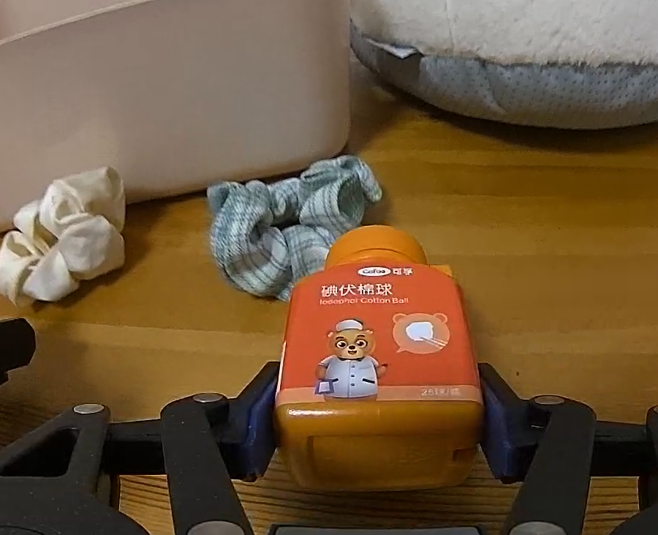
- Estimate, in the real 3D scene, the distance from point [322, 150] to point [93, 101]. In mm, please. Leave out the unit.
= 125
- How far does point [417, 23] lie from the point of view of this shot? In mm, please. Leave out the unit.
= 283
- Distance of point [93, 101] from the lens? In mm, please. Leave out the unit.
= 242
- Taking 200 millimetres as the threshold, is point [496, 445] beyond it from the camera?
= No.
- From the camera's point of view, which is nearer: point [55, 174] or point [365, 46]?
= point [55, 174]
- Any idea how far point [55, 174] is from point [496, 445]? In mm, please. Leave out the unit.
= 262
